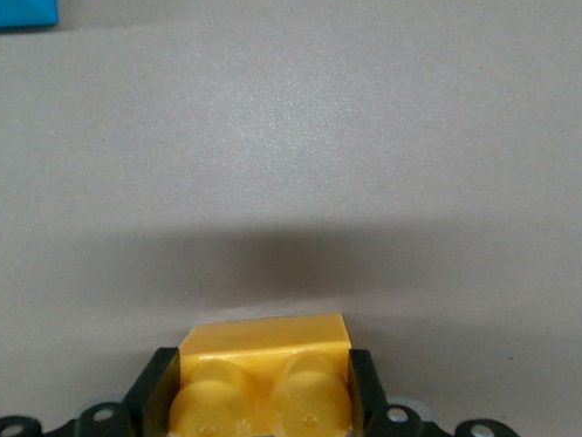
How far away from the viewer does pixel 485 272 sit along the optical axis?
0.19 m

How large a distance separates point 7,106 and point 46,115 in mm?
17

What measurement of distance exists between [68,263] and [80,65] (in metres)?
0.08

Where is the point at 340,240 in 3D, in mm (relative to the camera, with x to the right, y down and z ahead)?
(21, 9, 191)

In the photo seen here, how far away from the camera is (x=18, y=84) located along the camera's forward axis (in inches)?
7.27

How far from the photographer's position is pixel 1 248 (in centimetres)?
19.0

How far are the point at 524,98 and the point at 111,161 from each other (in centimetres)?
17.4

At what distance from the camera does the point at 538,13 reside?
0.18 meters

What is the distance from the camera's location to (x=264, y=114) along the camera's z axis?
18.6 centimetres

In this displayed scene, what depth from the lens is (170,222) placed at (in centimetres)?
19.0

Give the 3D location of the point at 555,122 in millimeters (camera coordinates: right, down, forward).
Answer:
(111, -40, 187)

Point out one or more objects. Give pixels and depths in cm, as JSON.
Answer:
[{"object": "yellow block", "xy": [262, 400], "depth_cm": 16.1}]

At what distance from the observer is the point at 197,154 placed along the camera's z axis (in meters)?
0.19

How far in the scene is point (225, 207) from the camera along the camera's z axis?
0.621ft

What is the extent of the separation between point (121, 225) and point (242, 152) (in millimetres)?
59
